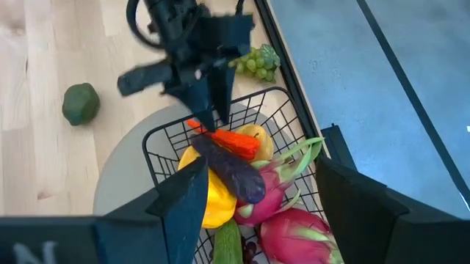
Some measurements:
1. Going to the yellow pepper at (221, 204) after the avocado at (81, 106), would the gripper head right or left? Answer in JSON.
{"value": "right"}
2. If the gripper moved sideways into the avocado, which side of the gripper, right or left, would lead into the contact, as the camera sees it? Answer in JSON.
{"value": "left"}
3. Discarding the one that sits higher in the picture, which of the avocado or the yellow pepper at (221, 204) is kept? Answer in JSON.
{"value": "the yellow pepper"}
